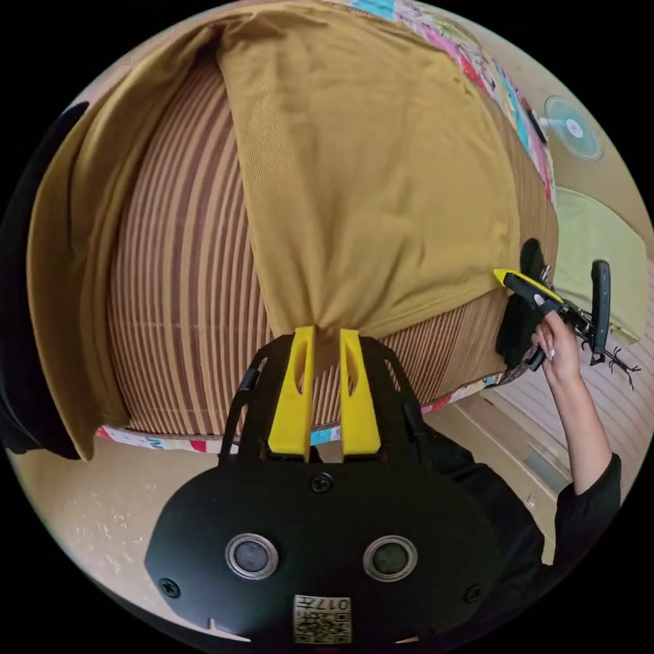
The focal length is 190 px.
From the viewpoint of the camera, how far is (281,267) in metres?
0.14

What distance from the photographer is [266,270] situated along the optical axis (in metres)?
0.14

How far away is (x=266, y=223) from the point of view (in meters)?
0.12
